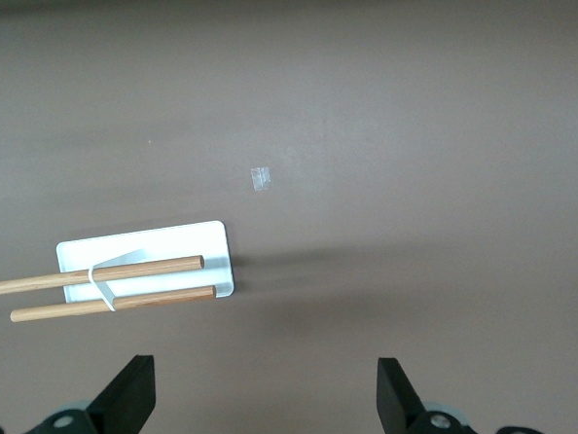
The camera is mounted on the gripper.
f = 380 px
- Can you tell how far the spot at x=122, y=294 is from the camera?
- 0.528 m.
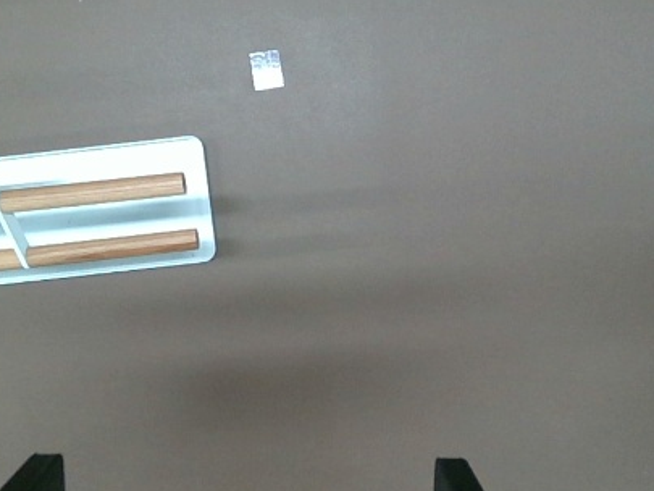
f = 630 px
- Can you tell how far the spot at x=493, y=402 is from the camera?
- 0.569 m.
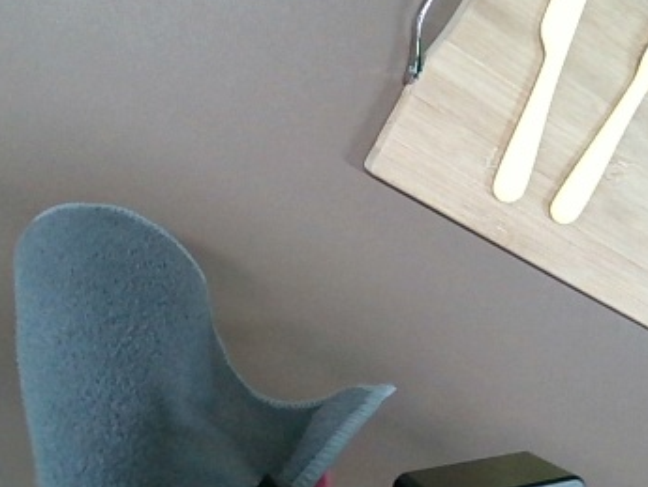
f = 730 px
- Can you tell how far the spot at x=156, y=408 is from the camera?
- 0.206 m.
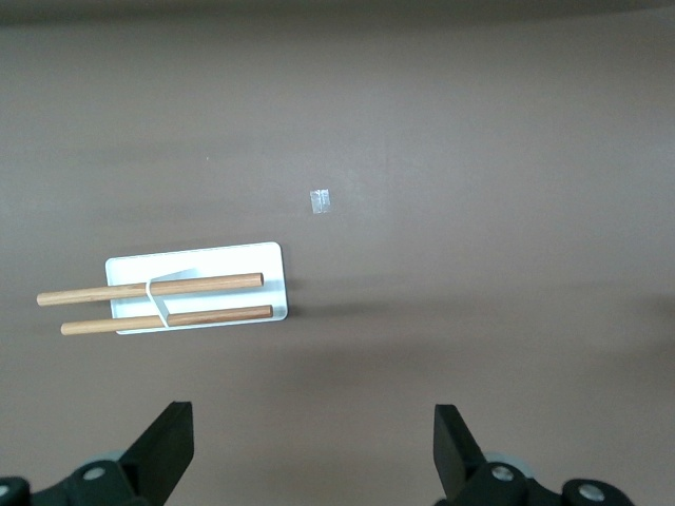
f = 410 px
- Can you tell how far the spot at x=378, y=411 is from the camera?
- 0.565 m.
